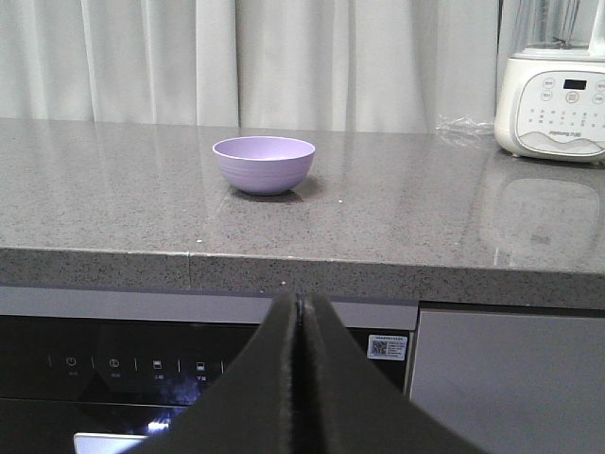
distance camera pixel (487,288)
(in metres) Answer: 0.443 metres
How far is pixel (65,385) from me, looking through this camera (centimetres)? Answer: 52.8 centimetres
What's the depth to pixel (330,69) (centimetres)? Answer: 100.7 centimetres
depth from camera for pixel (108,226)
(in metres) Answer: 0.503 metres
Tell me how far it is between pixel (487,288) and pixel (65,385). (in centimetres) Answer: 46.0 centimetres
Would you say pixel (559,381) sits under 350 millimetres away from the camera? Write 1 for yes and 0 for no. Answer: 0
